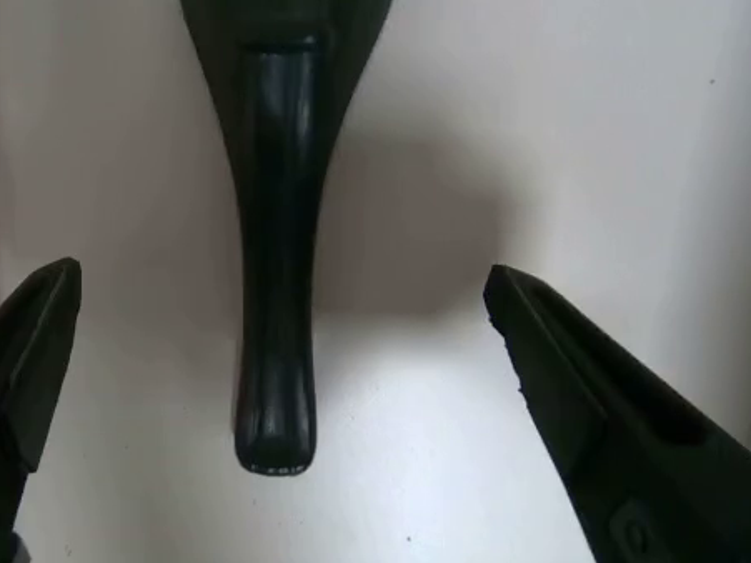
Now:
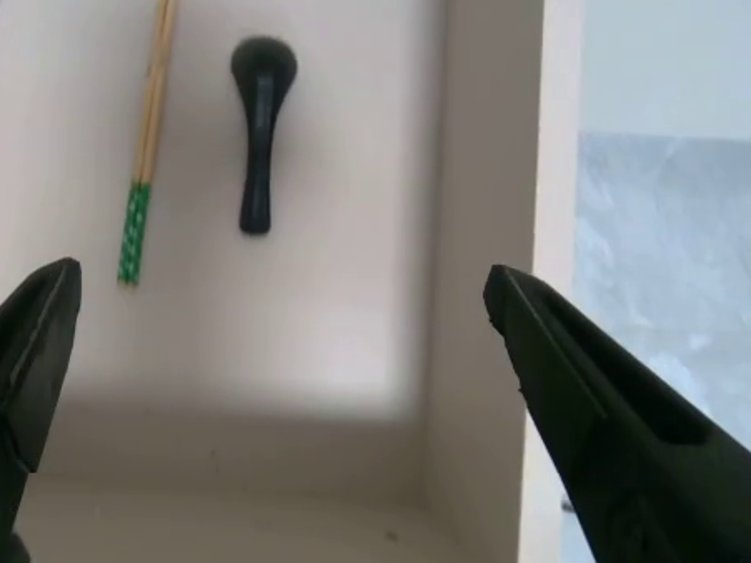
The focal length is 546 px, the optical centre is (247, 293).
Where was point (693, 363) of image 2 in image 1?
out of view
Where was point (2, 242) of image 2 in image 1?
out of view
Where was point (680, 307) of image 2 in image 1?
out of view
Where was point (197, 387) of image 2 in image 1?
out of view
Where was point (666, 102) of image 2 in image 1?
out of view
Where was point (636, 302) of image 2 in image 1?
out of view
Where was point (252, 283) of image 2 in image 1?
[275, 514]
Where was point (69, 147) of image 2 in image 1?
out of view
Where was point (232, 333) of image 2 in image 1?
out of view
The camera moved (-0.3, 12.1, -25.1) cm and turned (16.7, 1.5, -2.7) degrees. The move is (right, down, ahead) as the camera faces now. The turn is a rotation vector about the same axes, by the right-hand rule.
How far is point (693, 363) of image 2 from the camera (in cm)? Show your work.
In image 1: out of view, so can't triangulate
Depth by eye ≈ 73.6 cm
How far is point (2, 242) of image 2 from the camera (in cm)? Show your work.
In image 1: out of view, so can't triangulate
Depth by eye ≈ 39.0 cm
